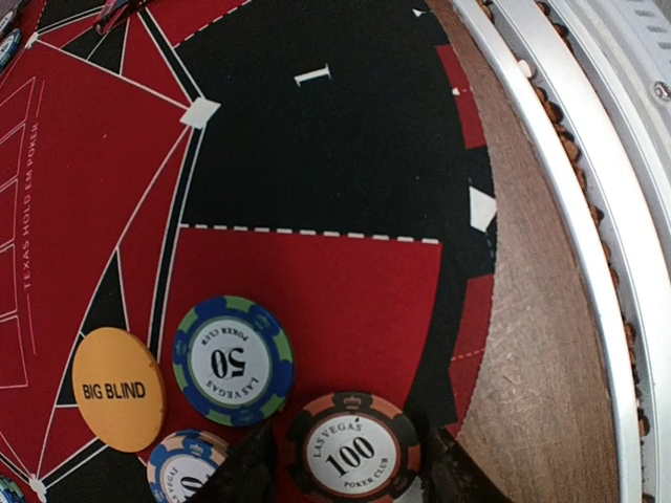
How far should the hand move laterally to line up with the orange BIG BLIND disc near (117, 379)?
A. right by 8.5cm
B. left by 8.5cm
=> B.
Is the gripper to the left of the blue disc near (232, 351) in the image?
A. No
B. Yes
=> A.
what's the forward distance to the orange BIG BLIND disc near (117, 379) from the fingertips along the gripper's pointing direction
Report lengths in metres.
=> 0.015m
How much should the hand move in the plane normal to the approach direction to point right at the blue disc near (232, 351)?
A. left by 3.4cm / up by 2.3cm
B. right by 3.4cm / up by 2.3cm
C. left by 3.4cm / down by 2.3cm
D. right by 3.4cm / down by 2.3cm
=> A.
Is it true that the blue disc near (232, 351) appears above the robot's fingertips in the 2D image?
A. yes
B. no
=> A.
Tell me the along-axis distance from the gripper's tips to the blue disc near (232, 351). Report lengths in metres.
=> 0.014m
